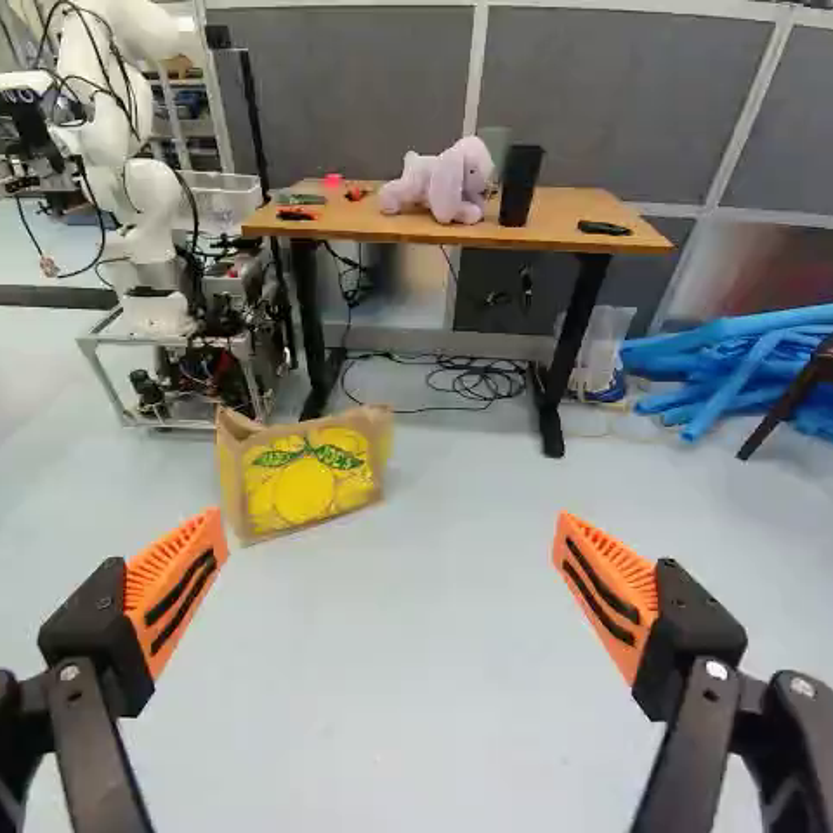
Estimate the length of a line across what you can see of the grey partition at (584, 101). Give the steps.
Actual span ≈ 80.0 cm
Opposite edges: (481, 93), (739, 114)
Span in pixels = √((739 - 481)² + (114 - 93)²) = 259 px
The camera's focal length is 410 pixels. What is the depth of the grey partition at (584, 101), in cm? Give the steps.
Distance = focal length × actual span / span in pixels = 410 × 80.0 / 259 = 126.6 cm
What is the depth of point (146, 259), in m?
1.10
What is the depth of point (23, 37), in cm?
439.6
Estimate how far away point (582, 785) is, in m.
0.76
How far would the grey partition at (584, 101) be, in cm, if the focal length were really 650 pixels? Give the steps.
Distance = focal length × actual span / span in pixels = 650 × 80.0 / 259 = 200.8 cm
